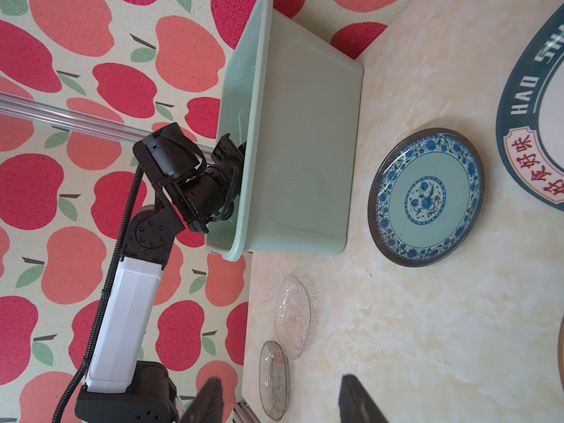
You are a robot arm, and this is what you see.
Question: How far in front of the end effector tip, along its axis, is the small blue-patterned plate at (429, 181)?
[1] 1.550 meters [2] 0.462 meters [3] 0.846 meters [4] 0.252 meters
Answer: 4

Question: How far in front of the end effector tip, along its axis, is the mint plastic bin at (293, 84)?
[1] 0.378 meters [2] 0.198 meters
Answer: 1

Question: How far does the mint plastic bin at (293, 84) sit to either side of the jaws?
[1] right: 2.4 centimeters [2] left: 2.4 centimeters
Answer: 1

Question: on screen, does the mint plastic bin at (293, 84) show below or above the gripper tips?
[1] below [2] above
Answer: 2

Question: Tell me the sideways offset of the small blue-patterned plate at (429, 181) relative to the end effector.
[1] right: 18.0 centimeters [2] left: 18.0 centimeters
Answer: 1

